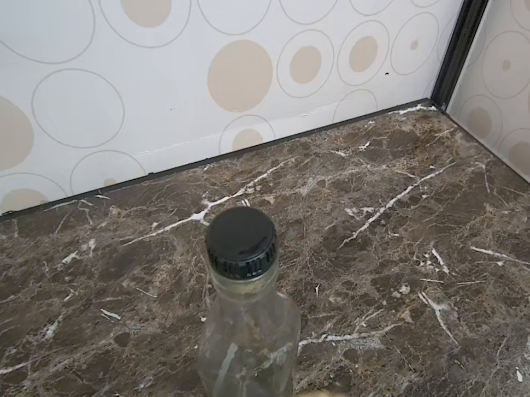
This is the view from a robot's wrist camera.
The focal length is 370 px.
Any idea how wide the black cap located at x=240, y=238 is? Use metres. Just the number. 0.028
